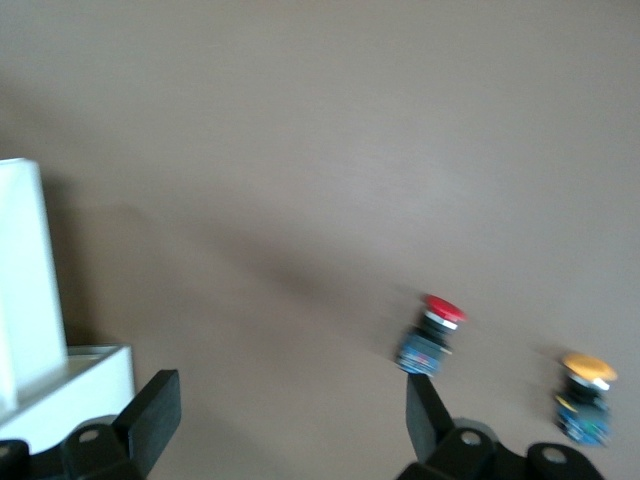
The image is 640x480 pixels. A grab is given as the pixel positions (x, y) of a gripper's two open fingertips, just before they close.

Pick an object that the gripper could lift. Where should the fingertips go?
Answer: [[546, 366], [613, 414]]

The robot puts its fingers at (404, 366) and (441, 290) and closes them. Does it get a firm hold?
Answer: Yes

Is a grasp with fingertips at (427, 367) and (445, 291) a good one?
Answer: Yes

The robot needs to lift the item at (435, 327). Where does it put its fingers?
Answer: [[402, 319], [454, 345]]

